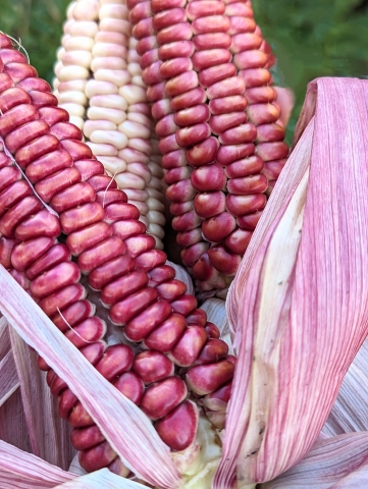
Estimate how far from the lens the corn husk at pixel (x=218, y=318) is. 249 mm
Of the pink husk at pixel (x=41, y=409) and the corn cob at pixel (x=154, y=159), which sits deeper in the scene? The corn cob
